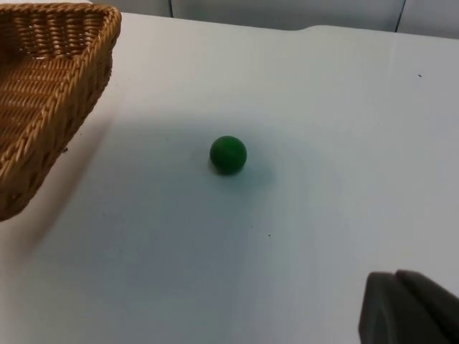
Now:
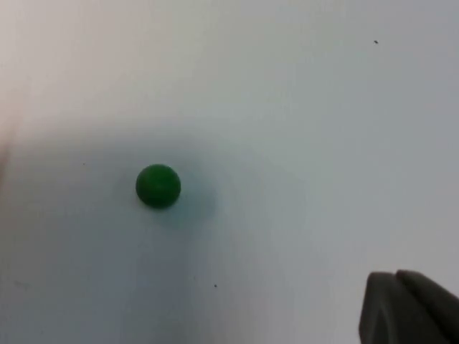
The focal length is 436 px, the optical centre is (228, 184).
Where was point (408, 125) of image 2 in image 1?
[447, 136]
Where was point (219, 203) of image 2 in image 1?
[278, 176]
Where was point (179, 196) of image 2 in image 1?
[245, 165]
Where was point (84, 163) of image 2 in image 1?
[168, 139]
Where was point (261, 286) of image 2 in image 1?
[310, 238]
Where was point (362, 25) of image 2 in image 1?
[408, 65]
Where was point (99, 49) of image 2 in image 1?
[188, 67]
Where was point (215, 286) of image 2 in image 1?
[269, 235]
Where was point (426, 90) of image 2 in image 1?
out of view
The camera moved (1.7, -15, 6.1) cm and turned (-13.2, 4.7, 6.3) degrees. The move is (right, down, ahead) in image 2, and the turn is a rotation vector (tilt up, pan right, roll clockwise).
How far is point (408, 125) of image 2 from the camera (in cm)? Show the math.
Same point in image 1: (447, 136)
Lens distortion: small
Without the rotation = (447, 136) rotated by (13.2, -4.7, -6.3) degrees = (403, 11)
Disparity in y = 11 - 125 = -114 px
Pixels from centre = 11 - 184 = -173 px
Depth = (focal length × move down - pixels from centre × move ahead) / disparity = (436 × (-15) - (-173) × 6.1) / (-114) = (-6540 - (-1055.3)) / (-114) = -5484.7 / (-114) = 48.1 cm
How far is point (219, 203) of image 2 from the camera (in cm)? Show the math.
Same point in image 1: (278, 176)
Lens distortion: small
Without the rotation = (278, 176) rotated by (13.2, -4.7, -6.3) degrees = (236, 70)
Disparity in y = 70 - 203 = -133 px
Pixels from centre = 70 - 184 = -114 px
Depth = (focal length × move down - pixels from centre × move ahead) / disparity = (436 × (-15) - (-114) × 6.1) / (-133) = (-6540 - (-695.4)) / (-133) = -5844.6 / (-133) = 43.9 cm
